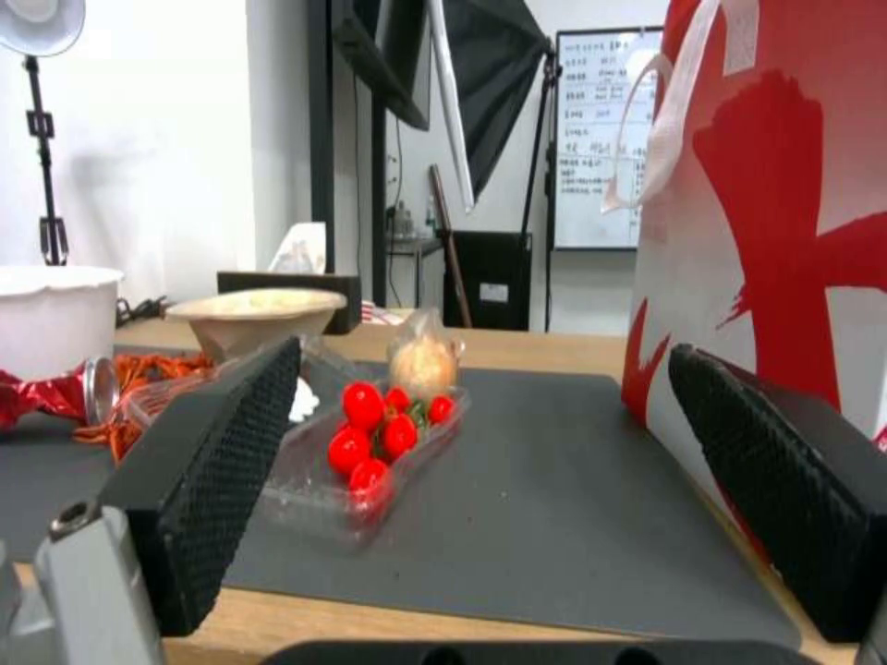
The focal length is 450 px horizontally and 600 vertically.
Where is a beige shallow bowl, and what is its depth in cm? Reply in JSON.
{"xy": [232, 324], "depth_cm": 52.0}
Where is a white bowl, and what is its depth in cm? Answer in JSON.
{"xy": [56, 308], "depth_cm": 47.6}
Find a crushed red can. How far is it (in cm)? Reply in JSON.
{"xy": [84, 395], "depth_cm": 39.4}
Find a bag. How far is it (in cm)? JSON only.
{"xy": [762, 252], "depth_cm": 26.9}
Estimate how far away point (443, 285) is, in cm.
277.5
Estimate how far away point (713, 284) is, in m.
0.314
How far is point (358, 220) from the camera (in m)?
1.334
